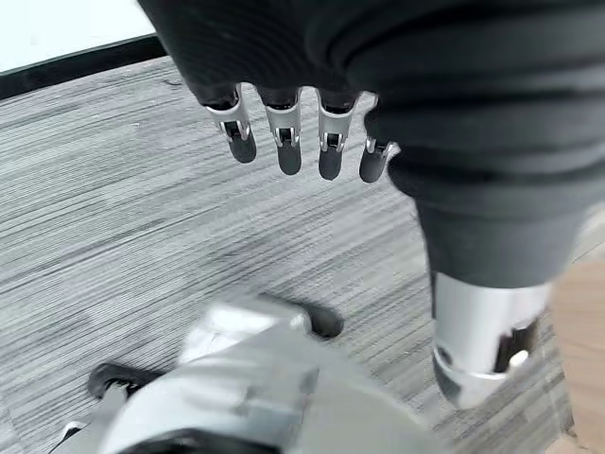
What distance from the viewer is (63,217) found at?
54.2 cm

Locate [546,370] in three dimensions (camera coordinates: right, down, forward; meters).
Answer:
(0.564, 0.302, 0.708)

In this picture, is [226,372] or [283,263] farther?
[283,263]

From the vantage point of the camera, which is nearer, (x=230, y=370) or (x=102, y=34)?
(x=230, y=370)

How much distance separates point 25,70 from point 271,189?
48.8 cm

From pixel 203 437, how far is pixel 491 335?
0.159 metres

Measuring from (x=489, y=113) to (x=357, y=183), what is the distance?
0.670m

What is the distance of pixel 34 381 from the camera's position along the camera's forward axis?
1.634ft

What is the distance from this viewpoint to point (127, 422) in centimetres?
16.8

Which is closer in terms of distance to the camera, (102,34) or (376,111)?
(376,111)

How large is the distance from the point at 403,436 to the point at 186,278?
1.603 ft

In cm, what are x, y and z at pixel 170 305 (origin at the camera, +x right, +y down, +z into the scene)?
(-26.1, 11.9, 56.6)

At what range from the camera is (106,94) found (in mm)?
588

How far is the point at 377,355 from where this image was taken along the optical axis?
658 millimetres

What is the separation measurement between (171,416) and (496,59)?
0.663ft

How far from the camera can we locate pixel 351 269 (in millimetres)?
665

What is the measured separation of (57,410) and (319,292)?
1.633 feet

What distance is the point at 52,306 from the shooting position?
51.9cm

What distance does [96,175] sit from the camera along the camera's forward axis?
1.852ft

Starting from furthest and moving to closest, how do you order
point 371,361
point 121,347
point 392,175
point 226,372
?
point 371,361 > point 121,347 > point 226,372 > point 392,175

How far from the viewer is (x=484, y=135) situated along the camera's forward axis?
0.046m

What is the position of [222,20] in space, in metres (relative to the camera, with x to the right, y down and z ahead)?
(-0.017, -0.045, 0.061)

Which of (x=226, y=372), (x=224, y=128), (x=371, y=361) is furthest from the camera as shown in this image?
(x=371, y=361)
